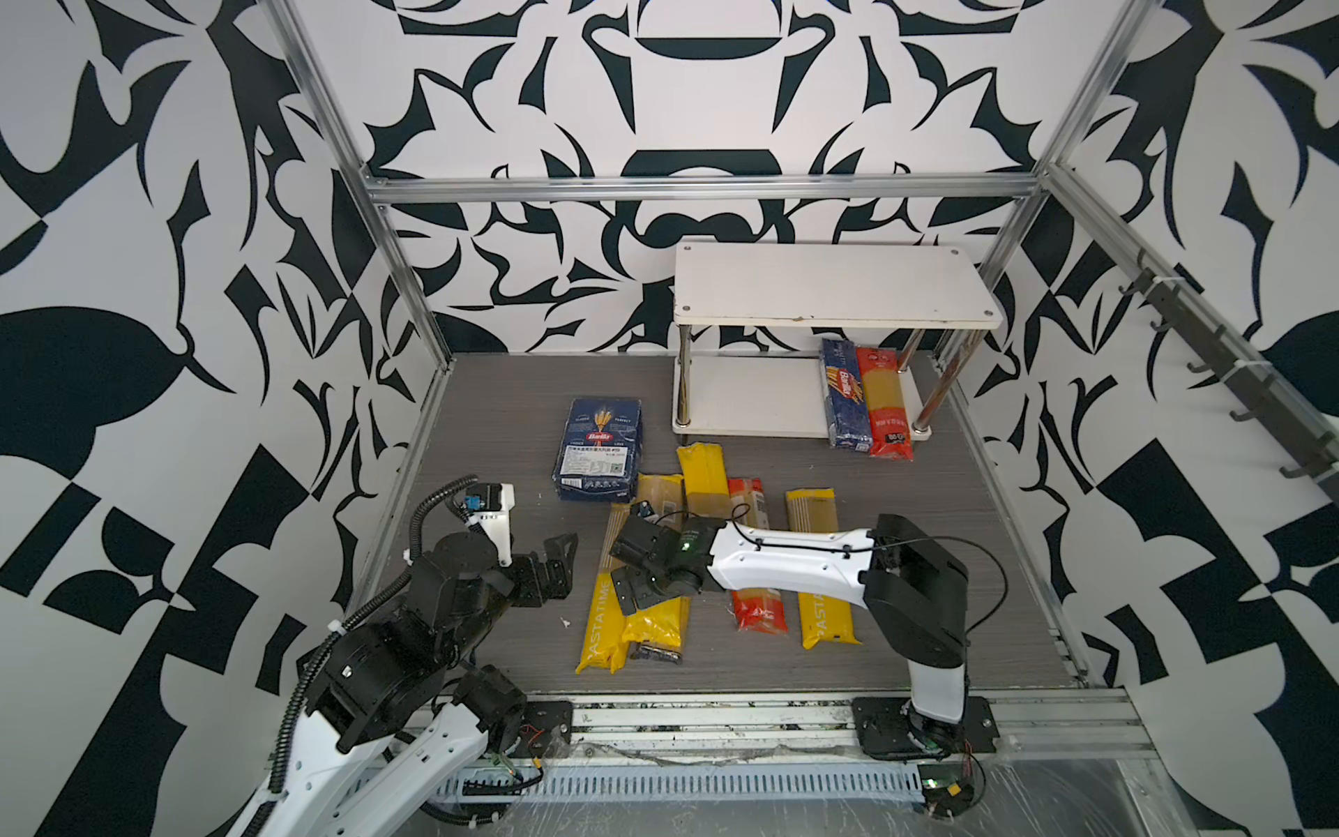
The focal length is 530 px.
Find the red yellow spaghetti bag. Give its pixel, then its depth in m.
(887, 421), 0.984 m
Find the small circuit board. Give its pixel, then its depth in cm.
(952, 785), 71.3 cm
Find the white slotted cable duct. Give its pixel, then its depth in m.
(858, 785), 0.712 m
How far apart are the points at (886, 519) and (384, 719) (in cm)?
46.9
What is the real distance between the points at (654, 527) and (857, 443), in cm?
47.7
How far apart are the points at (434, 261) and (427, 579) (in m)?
0.815
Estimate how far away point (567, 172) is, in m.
0.946
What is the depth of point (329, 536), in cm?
89.7
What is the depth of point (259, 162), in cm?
72.6
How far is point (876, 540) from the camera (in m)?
0.503
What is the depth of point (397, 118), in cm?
87.2
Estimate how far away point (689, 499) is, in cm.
94.9
